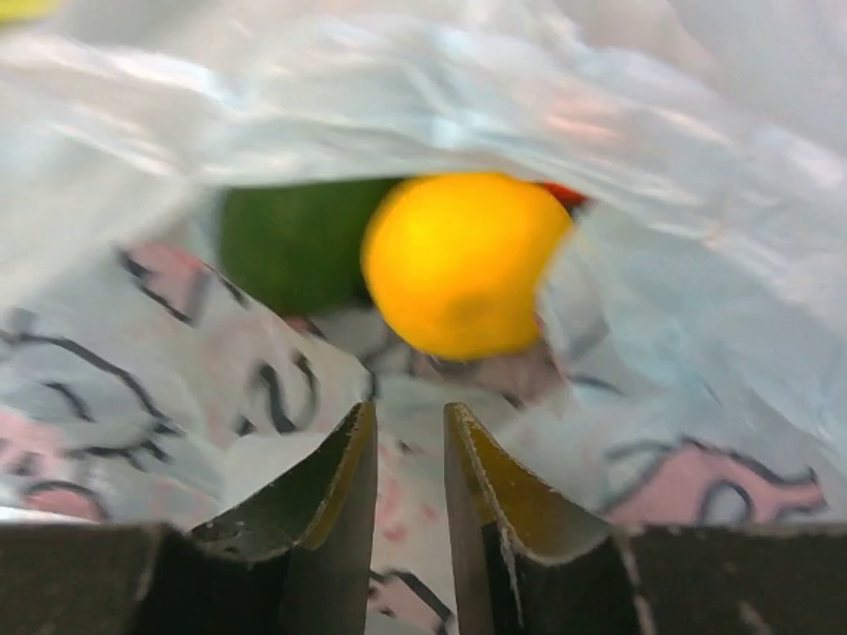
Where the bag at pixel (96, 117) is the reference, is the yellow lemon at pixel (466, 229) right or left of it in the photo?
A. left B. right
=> B
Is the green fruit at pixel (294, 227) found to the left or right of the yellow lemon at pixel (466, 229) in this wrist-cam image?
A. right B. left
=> B
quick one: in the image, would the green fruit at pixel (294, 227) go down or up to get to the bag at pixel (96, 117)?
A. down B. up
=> B
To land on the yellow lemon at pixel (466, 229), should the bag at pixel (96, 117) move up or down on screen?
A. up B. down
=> B
